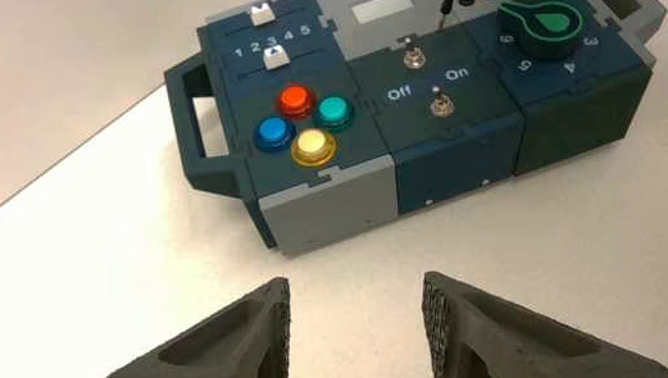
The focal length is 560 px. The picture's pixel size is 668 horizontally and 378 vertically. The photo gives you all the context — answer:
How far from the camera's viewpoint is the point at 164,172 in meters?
0.524

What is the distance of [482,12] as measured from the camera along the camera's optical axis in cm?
45.9

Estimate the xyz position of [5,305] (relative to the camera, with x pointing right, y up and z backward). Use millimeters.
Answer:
(-284, -101, -468)

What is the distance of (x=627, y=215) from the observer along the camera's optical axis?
1.442 feet

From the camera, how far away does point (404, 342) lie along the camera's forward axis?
0.409 meters

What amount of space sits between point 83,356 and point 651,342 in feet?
1.392

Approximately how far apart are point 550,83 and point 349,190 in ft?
0.543

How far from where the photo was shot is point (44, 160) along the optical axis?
1.714ft

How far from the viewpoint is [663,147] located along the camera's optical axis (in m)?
0.468

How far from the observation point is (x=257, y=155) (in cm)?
40.9

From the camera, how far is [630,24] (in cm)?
43.0

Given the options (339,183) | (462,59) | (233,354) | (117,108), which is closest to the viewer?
(233,354)

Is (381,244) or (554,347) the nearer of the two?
(554,347)

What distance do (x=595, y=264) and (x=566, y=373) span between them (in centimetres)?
37.7

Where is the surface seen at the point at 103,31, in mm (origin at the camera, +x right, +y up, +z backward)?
(-206, 141, -493)

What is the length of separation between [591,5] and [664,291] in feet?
0.744

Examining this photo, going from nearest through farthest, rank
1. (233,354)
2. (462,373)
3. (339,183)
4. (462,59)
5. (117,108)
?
(233,354), (462,373), (339,183), (462,59), (117,108)

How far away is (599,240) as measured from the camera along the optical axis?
0.432m

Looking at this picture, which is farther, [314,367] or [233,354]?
[314,367]

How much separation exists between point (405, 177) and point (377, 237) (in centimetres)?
7.1

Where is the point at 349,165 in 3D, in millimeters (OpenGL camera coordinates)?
(11, 16, -395)

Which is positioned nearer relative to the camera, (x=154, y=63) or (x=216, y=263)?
(x=216, y=263)

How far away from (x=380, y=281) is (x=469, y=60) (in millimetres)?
185
